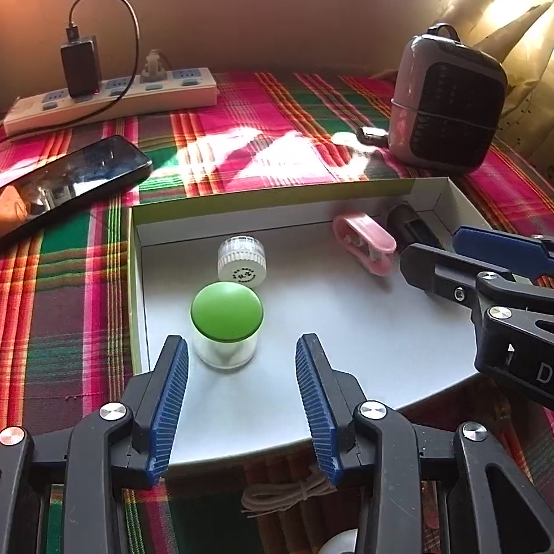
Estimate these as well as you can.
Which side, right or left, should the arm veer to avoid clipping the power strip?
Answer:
right
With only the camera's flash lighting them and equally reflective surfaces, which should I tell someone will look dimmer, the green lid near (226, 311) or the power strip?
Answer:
the power strip
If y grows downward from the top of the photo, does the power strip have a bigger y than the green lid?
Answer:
no
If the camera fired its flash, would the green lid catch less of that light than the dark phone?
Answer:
no
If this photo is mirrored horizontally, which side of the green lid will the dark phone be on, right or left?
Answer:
right
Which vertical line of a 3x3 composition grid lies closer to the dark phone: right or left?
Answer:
left
